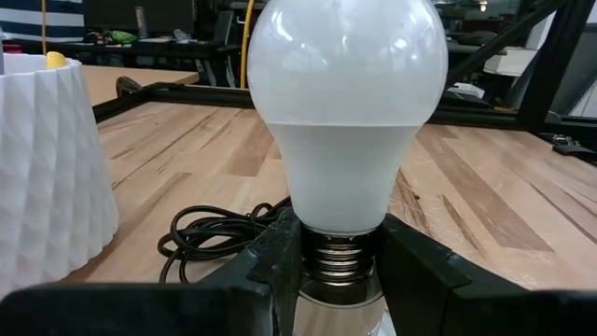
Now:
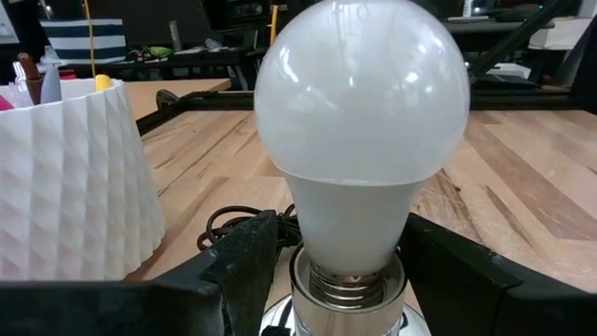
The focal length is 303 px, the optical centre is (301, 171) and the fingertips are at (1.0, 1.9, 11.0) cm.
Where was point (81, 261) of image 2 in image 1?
[16, 258]
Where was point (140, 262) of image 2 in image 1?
[87, 259]
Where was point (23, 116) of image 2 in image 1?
out of view
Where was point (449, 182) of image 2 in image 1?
[409, 190]
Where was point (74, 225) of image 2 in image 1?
[10, 216]
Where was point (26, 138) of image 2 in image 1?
out of view
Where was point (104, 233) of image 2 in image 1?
[47, 227]
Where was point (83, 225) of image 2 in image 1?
[21, 217]
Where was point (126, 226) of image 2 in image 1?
[73, 219]
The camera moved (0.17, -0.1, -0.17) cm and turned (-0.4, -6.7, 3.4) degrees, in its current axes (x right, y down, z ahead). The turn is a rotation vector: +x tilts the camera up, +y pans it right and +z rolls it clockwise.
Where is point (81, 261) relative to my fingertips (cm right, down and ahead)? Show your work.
Same point in image 1: (16, 258)
Lens distortion: small
Corrected for the turn = (16, 258) rotated by (0.4, 6.7, -3.4) degrees = (82, 262)
Parallax in x = 82 - 81 = 1 px, too small to triangulate
Depth ≈ 17.5 cm
Right of the camera ≈ -12.9 cm
Down from the camera ≈ 5.3 cm
Offset = (right, down, depth) - fingertips = (-12.9, 5.3, 17.5) - (1.0, 1.9, 11.0) = (-13.9, 3.4, 6.5) cm
Would closing now pinch that exact spot? no
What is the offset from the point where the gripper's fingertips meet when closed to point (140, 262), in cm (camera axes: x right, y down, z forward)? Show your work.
Same point in image 1: (87, 259)
Lens distortion: small
Corrected for the turn = (87, 259) rotated by (0.4, 6.7, -3.4) degrees = (142, 261)
Parallax in x = 142 - 140 = 2 px, too small to triangulate
Depth ≈ 20.5 cm
Right of the camera ≈ -11.0 cm
Down from the camera ≈ 6.3 cm
Offset = (right, down, depth) - fingertips = (-11.0, 6.3, 20.5) - (1.0, 1.9, 11.0) = (-12.0, 4.4, 9.5) cm
Would closing now pinch that exact spot? no
